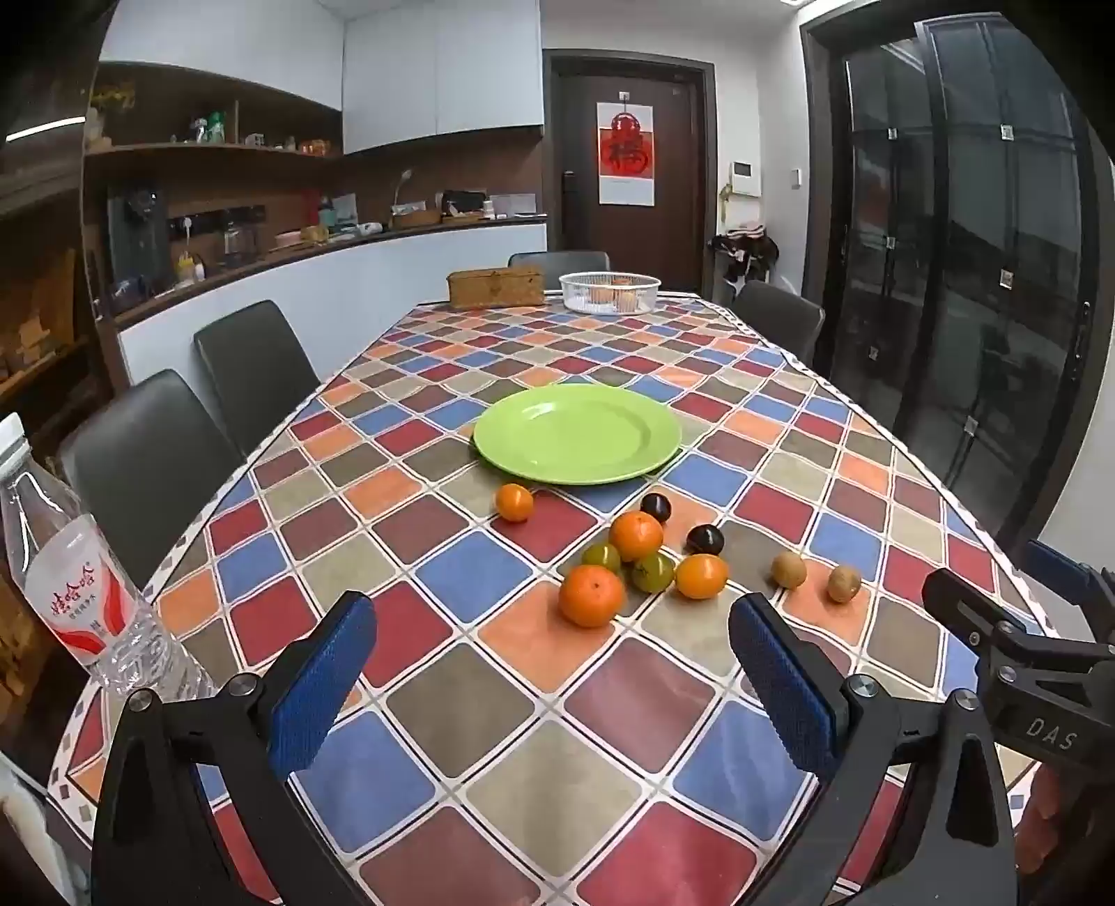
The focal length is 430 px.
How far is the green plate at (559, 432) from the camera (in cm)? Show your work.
True span ≈ 21.8 cm
Opposite edges: (473, 434), (680, 434)
Apparent span = 680 − 473 = 207 px
Depth = focal length × true span / apparent span = 430 × 21.8 / 207 = 45.3 cm
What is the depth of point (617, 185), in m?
2.081
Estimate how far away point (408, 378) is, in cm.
65.6
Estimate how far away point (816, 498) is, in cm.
36.8
